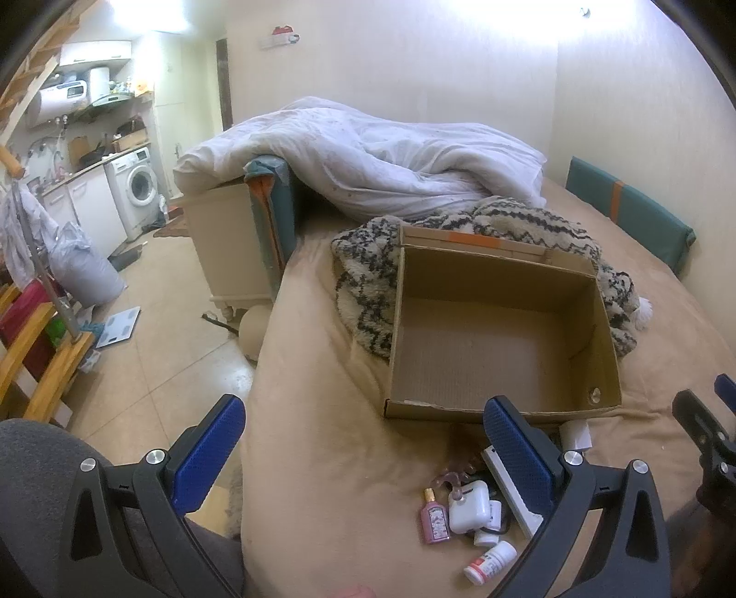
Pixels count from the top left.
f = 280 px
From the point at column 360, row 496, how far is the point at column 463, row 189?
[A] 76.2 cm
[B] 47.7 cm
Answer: [A]
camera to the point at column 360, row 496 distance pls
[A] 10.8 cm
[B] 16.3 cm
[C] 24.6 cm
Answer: [C]
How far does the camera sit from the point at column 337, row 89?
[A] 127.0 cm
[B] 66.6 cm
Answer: [A]
